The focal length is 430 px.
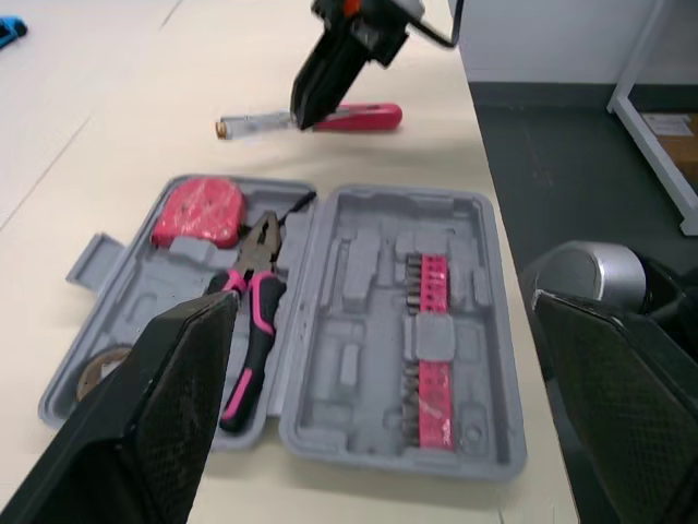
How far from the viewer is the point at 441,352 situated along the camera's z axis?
0.234m

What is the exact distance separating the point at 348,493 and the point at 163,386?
0.582 ft

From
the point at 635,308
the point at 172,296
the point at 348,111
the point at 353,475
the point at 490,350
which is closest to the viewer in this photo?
the point at 353,475

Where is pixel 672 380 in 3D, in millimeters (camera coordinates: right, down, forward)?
(46, 17, 61)

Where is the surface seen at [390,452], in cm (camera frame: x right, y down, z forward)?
(1.9, 9.5, 21.5)

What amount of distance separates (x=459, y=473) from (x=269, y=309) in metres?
0.133

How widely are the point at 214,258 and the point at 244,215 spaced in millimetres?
46

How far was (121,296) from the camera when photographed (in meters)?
0.267

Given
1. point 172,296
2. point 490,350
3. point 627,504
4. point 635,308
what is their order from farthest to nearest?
point 635,308 > point 172,296 > point 490,350 > point 627,504

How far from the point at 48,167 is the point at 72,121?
76 mm

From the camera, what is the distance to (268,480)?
0.214 m

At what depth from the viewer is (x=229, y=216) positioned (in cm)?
30.1

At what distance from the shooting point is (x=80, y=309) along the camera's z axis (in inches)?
11.12

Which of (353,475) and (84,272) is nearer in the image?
(353,475)

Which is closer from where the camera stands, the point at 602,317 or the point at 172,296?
the point at 602,317

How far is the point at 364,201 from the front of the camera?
0.318 meters

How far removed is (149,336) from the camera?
0.072 meters

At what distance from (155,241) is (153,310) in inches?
2.12

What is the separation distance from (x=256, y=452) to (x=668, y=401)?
0.666 feet

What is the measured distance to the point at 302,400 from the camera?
0.218 metres

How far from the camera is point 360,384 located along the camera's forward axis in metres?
0.238

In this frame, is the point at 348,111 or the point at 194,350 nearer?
the point at 194,350

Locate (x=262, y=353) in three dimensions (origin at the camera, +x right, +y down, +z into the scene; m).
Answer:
(-0.050, 0.050, 0.236)
